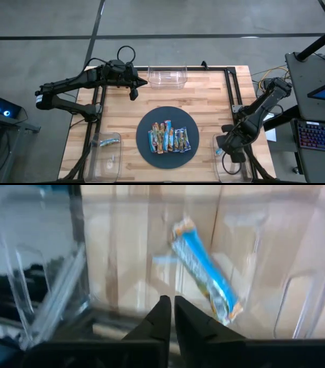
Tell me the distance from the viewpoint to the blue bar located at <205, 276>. About 8.0 in.
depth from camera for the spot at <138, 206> About 8.9 in.
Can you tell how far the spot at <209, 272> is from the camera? About 7.9 in.
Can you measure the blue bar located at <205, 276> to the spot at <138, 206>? About 4.9 in.
